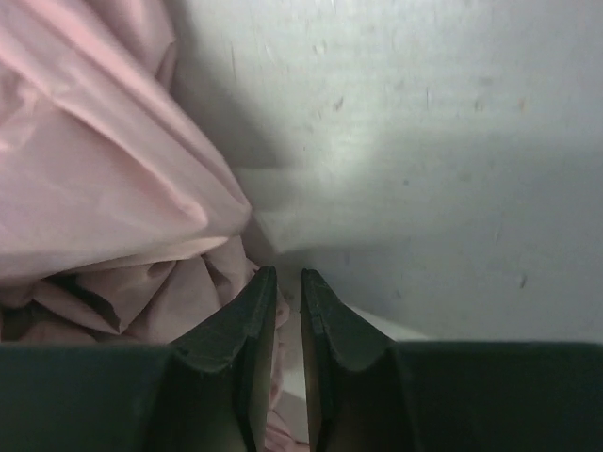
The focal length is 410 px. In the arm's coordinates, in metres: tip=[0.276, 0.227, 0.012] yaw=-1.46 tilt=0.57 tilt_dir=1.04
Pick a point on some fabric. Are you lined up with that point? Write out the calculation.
Fabric: pixel (59, 169)
Going straight down, the gripper lands at: (293, 268)
Gap right in the image ≈ -0.038 m
Gap up in the image ≈ 0.053 m
Image right, in the arm's axes = (cos(yaw), sin(yaw)) = (cos(-1.46), sin(-1.46)) = (0.111, -0.994)
Image up, in the arm's axes = (-sin(yaw), cos(yaw)) = (0.994, 0.111)
Move = gap right × image right + gap up × image up = -0.038 × (0.111, -0.994) + 0.053 × (0.994, 0.111) = (0.048, 0.044) m
New position = tip + move = (0.276, 0.227) + (0.048, 0.044) = (0.324, 0.271) m
Distance to move = √(0.048² + 0.044²) = 0.065 m
Lined up (within 0.02 m)? 0.065 ≥ 0.02, so no
